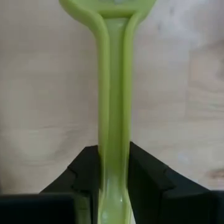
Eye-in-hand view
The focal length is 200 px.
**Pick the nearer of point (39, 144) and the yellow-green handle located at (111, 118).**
the yellow-green handle located at (111, 118)

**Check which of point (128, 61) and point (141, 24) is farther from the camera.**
point (141, 24)

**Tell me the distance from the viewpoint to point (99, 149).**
9.2 centimetres

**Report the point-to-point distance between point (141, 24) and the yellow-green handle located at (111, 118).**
5.7 centimetres

